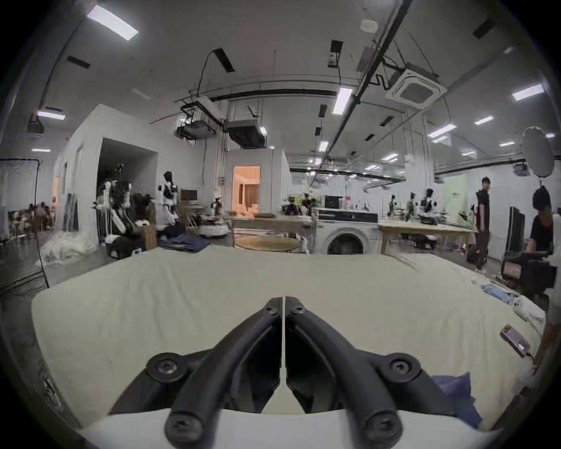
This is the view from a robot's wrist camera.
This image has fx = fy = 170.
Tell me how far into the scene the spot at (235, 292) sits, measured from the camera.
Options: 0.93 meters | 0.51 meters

0.51 meters

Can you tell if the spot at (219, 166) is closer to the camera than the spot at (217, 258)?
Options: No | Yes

No

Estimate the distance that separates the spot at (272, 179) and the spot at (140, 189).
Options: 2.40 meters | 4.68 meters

4.68 meters

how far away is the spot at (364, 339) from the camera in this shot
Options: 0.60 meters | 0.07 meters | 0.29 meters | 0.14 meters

0.29 meters

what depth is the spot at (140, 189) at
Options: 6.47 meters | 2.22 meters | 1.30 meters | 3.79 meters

3.79 meters

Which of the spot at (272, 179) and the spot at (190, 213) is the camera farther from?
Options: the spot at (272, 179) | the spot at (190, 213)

the spot at (272, 179)

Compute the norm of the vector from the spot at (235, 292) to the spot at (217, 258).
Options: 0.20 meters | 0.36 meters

0.36 meters

